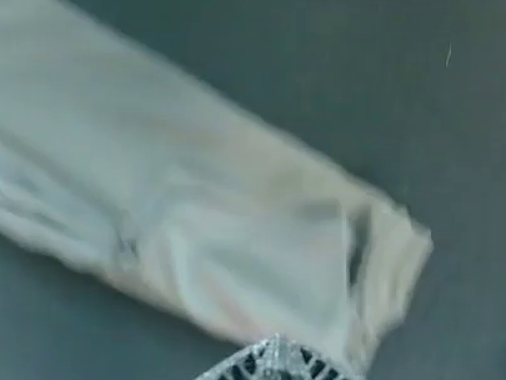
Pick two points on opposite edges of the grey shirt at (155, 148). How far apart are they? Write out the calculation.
Real size ~ 13.5 cm
Opposite edges: (82, 270), (196, 80)
Size in pixels = sqrt((196 - 82)**2 + (270 - 80)**2) = 222 px
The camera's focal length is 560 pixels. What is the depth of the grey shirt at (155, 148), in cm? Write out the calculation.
Depth = focal length * real size / size in pixels = 560 * 13.5 / 222 = 34.1 cm
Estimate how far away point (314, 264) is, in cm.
33.4
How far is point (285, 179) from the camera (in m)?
0.345
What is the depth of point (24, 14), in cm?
34.4
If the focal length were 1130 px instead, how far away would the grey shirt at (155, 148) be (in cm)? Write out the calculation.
Depth = focal length * real size / size in pixels = 1130 * 13.5 / 222 = 68.7 cm
